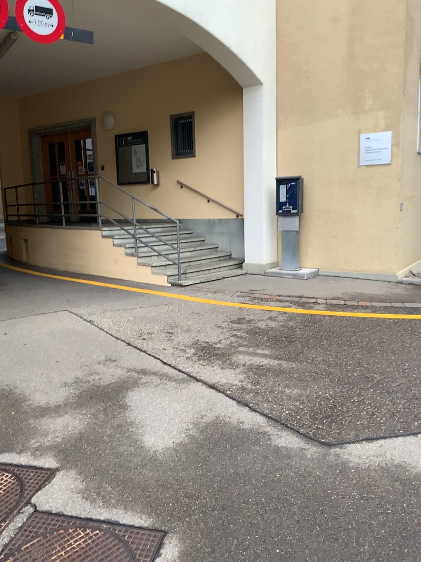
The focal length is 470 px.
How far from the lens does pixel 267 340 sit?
15.6 feet

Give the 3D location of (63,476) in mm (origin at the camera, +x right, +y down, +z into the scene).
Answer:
(-807, 1113, 2572)

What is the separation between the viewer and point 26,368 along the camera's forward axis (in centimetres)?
403

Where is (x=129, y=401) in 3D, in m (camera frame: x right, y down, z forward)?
(-0.59, 0.94, 3.44)

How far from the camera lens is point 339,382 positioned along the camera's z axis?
3750 mm

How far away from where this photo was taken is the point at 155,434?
2.99 metres

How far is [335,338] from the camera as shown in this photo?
15.7ft

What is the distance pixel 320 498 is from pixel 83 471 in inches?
50.9

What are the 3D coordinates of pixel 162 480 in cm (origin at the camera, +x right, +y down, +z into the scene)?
(-26, 112, 253)

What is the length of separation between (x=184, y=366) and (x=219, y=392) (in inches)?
23.7

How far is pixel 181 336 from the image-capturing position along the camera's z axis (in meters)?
4.90

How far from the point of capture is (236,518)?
7.36ft

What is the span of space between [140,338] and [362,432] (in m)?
2.51

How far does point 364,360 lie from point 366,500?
1.97 metres

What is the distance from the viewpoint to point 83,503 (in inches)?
92.8

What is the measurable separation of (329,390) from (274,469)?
45.1 inches

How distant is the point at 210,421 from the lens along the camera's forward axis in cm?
316
